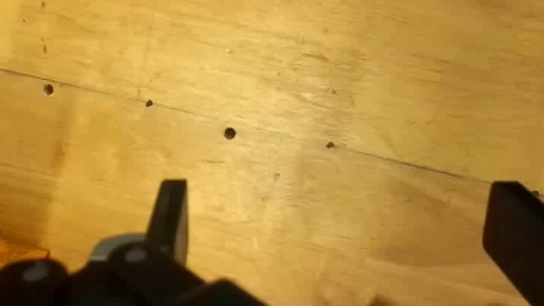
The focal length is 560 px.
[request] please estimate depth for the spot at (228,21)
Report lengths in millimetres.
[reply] about 419 millimetres
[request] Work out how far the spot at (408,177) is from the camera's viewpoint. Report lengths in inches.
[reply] about 16.3 inches
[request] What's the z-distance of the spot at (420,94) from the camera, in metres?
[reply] about 0.404 metres
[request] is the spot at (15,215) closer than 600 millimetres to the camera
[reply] yes
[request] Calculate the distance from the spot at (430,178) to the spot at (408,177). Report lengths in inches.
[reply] about 0.6 inches
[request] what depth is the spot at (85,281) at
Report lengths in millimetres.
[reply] about 112 millimetres
